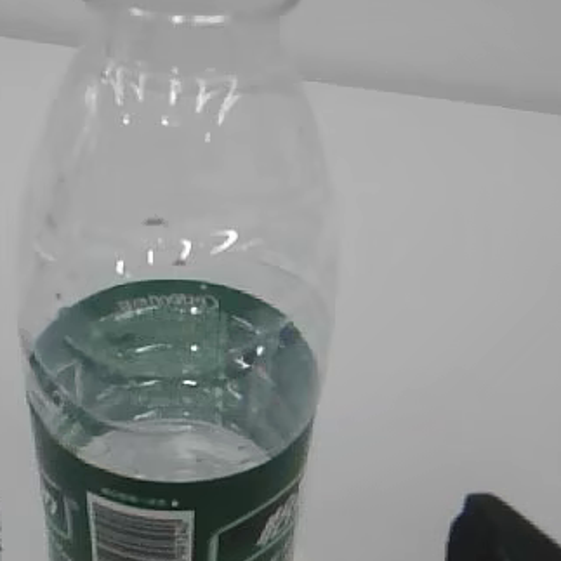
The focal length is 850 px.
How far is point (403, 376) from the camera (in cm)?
28.5
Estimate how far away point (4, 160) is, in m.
0.381
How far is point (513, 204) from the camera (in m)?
0.372
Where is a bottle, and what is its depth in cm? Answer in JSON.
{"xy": [179, 242], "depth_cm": 33.7}
